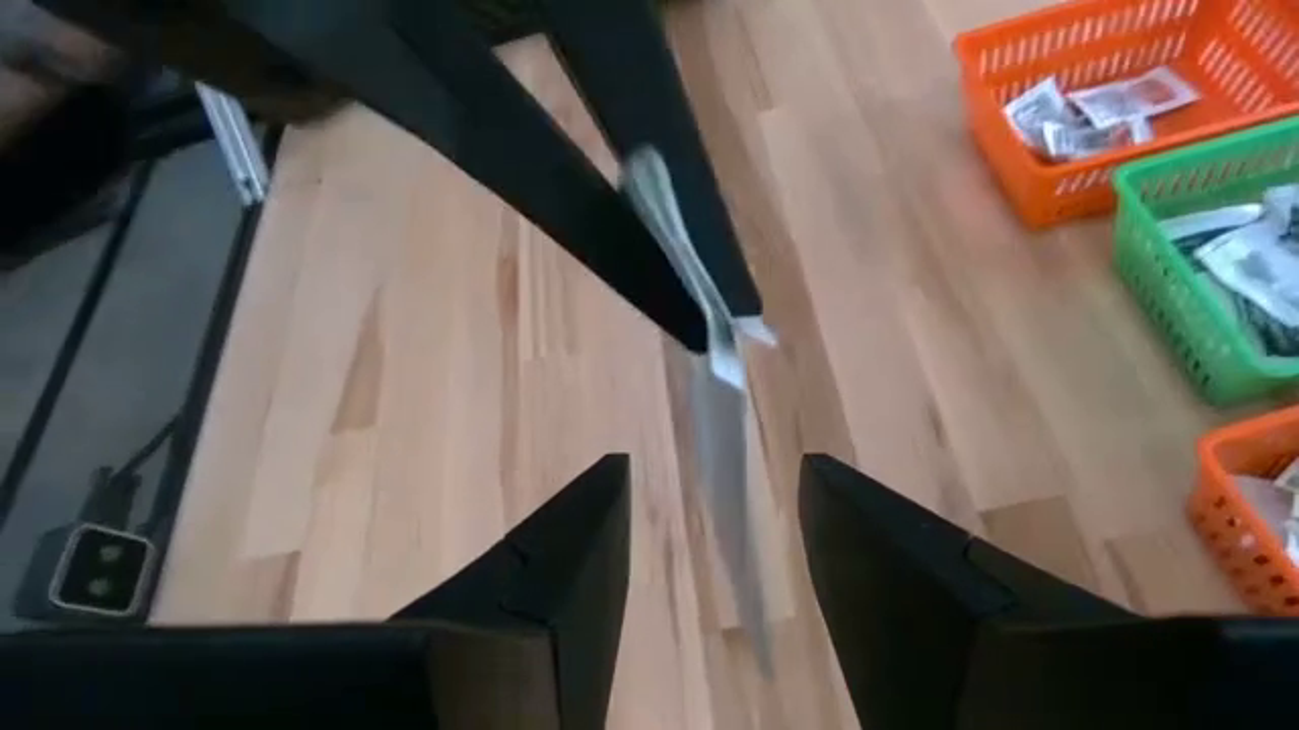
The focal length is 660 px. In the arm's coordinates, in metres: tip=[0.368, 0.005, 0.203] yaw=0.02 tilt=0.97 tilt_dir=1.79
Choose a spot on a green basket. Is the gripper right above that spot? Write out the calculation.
Green basket: at (1214, 173)
Spot straight below the gripper: (726, 475)
Gap right in the picture: about 0.204 m
Gap up in the picture: about 0.191 m
Picture right, in the arm's axes = (cos(yaw), sin(yaw)) = (cos(0.02), sin(0.02)) = (1.000, 0.020)
Picture up, in the arm's axes = (-sin(yaw), cos(yaw)) = (-0.020, 1.000)
Move = gap right * picture right + gap up * picture up = 0.204 * (1.000, 0.020) + 0.191 * (-0.020, 1.000) = (0.200, 0.195) m
Goal = tip + move = (0.368, 0.005) + (0.200, 0.195) = (0.568, 0.200) m
Length of the move = sqrt(0.200^2 + 0.195^2) = 0.279 m
Lined up (within 0.02 m)? 0.279 >= 0.02, so no
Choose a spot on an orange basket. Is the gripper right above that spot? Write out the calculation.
Orange basket: at (1088, 41)
Spot straight below the gripper: (726, 475)
Gap right in the picture: about 0.191 m
Gap up in the picture: about 0.308 m
Picture right, in the arm's axes = (cos(yaw), sin(yaw)) = (cos(0.02), sin(0.02)) = (1.000, 0.020)
Picture up, in the arm's axes = (-sin(yaw), cos(yaw)) = (-0.020, 1.000)
Move = gap right * picture right + gap up * picture up = 0.191 * (1.000, 0.020) + 0.308 * (-0.020, 1.000) = (0.185, 0.312) m
Goal = tip + move = (0.368, 0.005) + (0.185, 0.312) = (0.553, 0.317) m
Length of the move = sqrt(0.185^2 + 0.312^2) = 0.363 m
Lined up (within 0.02 m)? 0.363 >= 0.02, so no
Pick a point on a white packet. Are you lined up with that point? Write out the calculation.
White packet: at (1147, 94)
Spot straight below the gripper: (726, 475)
Gap right in the picture: about 0.221 m
Gap up in the picture: about 0.289 m
Picture right, in the arm's axes = (cos(yaw), sin(yaw)) = (cos(0.02), sin(0.02)) = (1.000, 0.020)
Picture up, in the arm's axes = (-sin(yaw), cos(yaw)) = (-0.020, 1.000)
Move = gap right * picture right + gap up * picture up = 0.221 * (1.000, 0.020) + 0.289 * (-0.020, 1.000) = (0.215, 0.293) m
Goal = tip + move = (0.368, 0.005) + (0.215, 0.293) = (0.583, 0.298) m
Length of the move = sqrt(0.215^2 + 0.293^2) = 0.363 m
Lined up (within 0.02 m)? 0.363 >= 0.02, so no
